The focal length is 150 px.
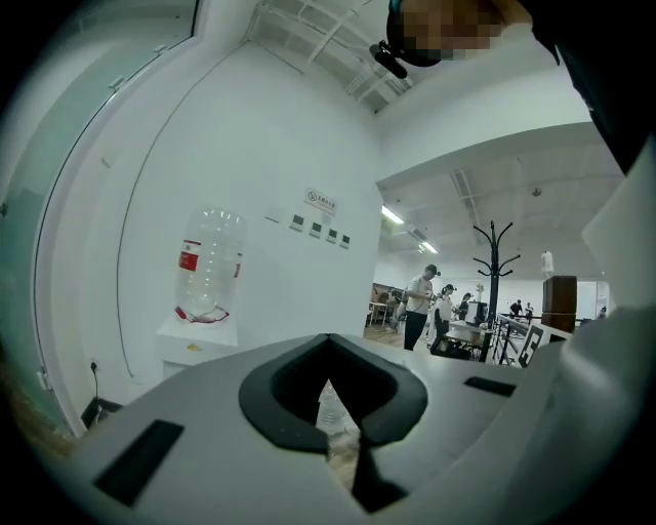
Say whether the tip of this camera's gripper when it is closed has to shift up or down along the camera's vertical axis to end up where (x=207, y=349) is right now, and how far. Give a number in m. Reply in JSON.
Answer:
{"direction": "down", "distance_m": 0.236}

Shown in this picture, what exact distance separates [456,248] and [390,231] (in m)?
2.65

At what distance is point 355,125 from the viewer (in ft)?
4.12

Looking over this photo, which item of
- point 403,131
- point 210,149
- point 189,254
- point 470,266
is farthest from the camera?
point 470,266

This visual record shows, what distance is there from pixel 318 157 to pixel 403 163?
738mm

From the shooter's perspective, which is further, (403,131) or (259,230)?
(403,131)

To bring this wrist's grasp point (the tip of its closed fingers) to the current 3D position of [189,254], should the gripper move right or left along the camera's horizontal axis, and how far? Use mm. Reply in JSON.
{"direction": "left", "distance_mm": 467}

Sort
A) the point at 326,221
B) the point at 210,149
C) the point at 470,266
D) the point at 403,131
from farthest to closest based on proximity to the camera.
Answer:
the point at 470,266
the point at 403,131
the point at 326,221
the point at 210,149

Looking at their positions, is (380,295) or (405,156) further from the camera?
(380,295)

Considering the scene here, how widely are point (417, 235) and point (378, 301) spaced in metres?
2.18

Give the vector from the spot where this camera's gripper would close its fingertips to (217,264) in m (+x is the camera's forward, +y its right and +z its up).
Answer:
(0.369, -0.393, 0.041)

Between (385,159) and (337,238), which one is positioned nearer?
(337,238)

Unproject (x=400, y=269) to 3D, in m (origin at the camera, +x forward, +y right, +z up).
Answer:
(4.580, 2.304, -0.273)

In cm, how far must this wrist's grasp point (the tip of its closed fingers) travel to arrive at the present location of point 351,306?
107.3

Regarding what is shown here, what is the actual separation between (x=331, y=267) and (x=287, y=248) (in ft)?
1.08

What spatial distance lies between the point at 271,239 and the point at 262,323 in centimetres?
46.3

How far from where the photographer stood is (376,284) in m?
4.00

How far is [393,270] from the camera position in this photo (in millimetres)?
4381

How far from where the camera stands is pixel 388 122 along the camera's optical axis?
1.39 meters

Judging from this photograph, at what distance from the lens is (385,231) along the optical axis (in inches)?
163.94

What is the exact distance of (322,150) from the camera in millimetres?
1023

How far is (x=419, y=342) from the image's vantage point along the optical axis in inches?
138.64

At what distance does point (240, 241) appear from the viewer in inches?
21.36

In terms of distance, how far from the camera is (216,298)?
0.52 m

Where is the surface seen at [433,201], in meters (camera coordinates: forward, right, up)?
(3.154, 2.549, 1.422)

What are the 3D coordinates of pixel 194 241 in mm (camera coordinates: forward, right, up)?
(423, -445, 64)

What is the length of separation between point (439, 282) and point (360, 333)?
16.183ft
